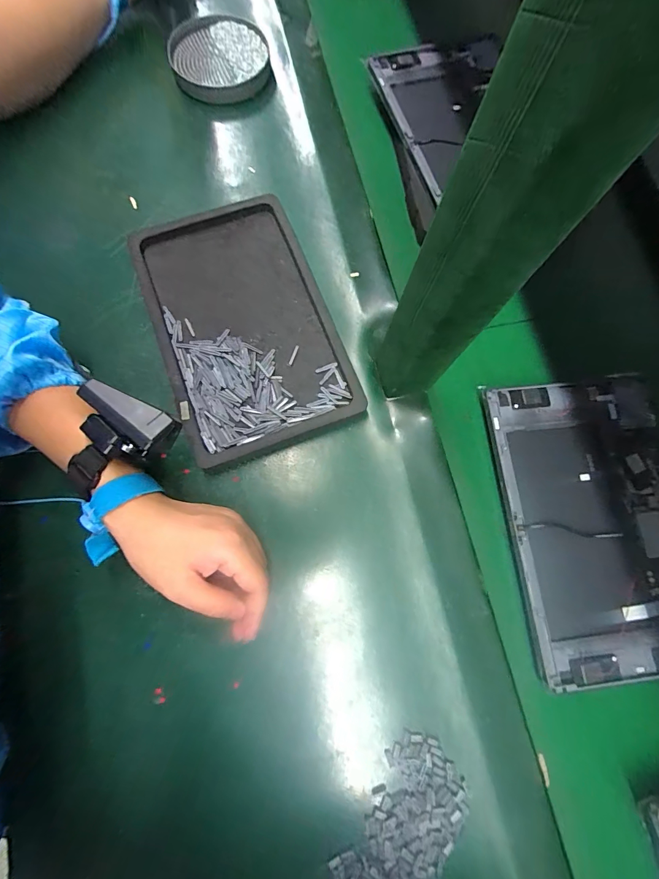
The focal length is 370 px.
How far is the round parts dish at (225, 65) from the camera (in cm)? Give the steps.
Edges: (167, 60), (270, 60)
True size ~ 11.9 cm
Size in pixels = 270 - 167 = 103 px
Depth = focal length * true size / size in pixels = 370 * 11.9 / 103 = 42.7 cm
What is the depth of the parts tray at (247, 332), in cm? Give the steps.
Edges: (204, 212), (285, 444)
True size ~ 23.3 cm
Size in pixels = sqrt((285 - 204)**2 + (444 - 212)**2) = 246 px
Depth = focal length * true size / size in pixels = 370 * 23.3 / 246 = 35.0 cm
